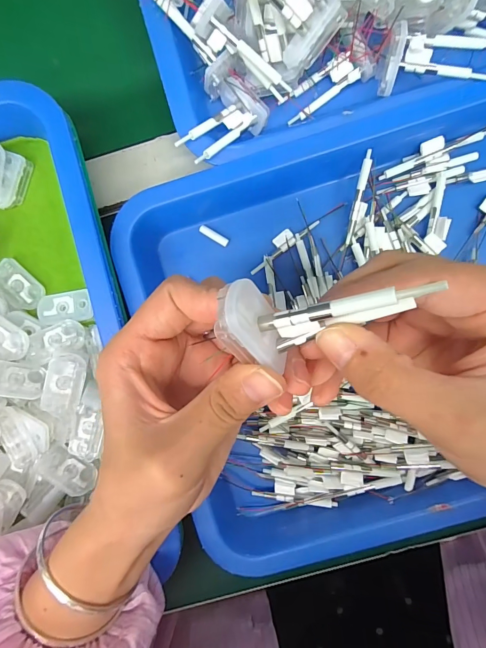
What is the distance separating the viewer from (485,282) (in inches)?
4.48

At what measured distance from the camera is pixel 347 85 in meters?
0.239

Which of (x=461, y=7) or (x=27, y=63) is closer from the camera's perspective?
(x=461, y=7)

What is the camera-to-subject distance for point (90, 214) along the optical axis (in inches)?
8.64

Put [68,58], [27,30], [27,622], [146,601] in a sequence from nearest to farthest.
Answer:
[27,622] → [146,601] → [27,30] → [68,58]

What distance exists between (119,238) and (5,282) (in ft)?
0.284

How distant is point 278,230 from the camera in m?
0.254

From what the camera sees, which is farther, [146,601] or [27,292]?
[27,292]

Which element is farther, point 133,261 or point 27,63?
point 27,63

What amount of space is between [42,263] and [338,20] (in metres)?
0.234

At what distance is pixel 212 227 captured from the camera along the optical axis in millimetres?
256

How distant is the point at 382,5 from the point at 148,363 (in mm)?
223

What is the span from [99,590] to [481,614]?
0.697 feet

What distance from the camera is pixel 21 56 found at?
23.27 inches

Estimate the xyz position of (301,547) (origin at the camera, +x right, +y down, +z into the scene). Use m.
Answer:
(0.039, 0.149, 0.241)

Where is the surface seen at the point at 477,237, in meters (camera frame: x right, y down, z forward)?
(0.162, -0.060, 0.246)

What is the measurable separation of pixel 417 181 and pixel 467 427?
7.60 inches

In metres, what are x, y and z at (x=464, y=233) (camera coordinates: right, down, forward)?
(0.155, -0.064, 0.249)

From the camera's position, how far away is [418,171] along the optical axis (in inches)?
9.66

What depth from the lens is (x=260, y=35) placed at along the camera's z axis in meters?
0.209

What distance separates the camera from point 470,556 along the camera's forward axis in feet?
0.817

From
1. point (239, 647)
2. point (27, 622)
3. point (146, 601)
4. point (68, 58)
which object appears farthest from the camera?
point (68, 58)

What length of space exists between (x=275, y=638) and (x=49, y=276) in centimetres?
28.9
